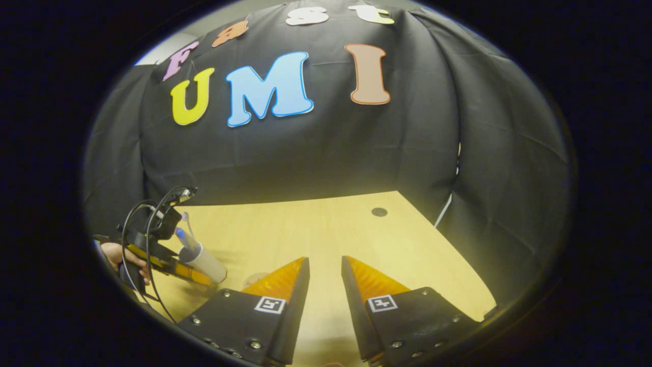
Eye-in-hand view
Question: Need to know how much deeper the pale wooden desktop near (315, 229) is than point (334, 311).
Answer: 9.2 inches.

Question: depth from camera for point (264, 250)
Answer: 13.4 inches.

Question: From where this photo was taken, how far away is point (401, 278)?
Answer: 9.5 inches.

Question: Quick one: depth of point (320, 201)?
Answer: 23.2 inches.

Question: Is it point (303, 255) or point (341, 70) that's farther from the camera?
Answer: Point (341, 70).

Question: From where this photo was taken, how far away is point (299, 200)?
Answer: 25.2 inches.

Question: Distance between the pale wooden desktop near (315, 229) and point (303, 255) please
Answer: 4.2 inches.

